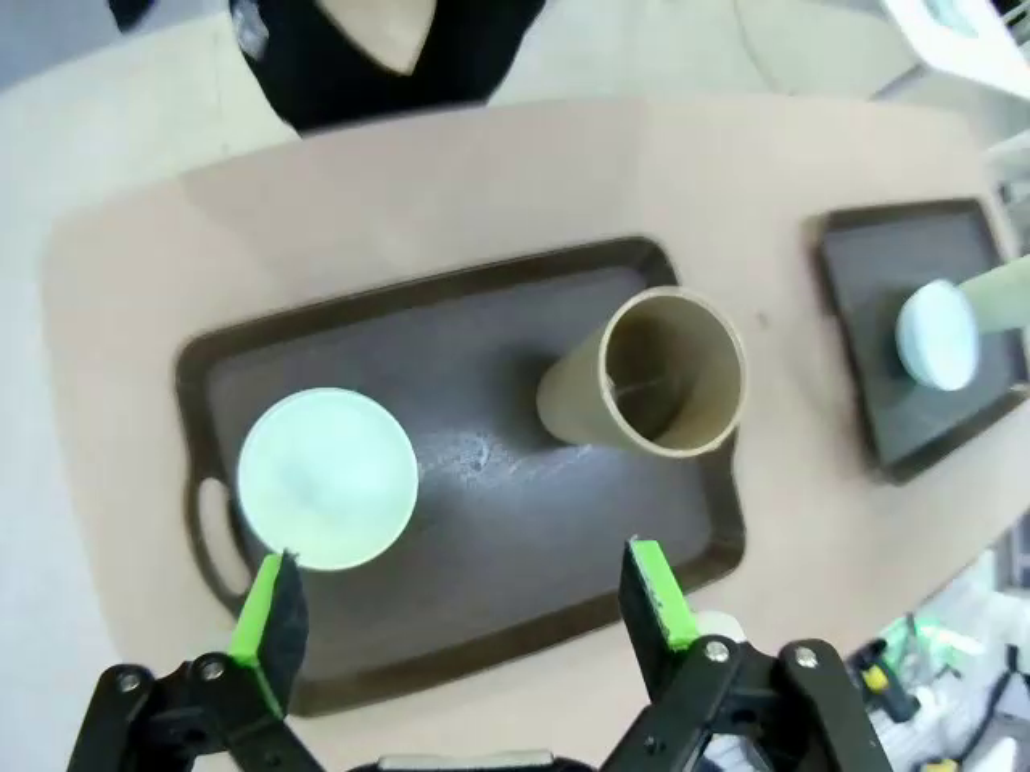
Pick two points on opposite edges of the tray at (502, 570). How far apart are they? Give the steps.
Real span ≈ 28.5 cm
Opposite edges: (406, 285), (507, 659)
Span in pixels = √((507 - 406)² + (659 - 285)²) = 387 px
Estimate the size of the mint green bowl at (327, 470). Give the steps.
Real span ≈ 11.7 cm
Opposite edges: (263, 414), (392, 543)
Span in pixels = √((392 - 263)² + (543 - 414)²) = 182 px
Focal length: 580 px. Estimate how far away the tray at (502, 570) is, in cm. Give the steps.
Depth = focal length × real span / span in pixels = 580 × 28.5 / 387 = 42.7 cm
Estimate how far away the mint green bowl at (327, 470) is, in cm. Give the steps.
Depth = focal length × real span / span in pixels = 580 × 11.7 / 182 = 37.3 cm
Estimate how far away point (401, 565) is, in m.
0.411
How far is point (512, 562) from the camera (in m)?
0.426
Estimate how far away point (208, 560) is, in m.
0.357
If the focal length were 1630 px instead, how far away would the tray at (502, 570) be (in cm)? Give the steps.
Depth = focal length × real span / span in pixels = 1630 × 28.5 / 387 = 120.0 cm
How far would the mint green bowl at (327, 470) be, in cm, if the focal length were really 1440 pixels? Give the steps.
Depth = focal length × real span / span in pixels = 1440 × 11.7 / 182 = 92.6 cm
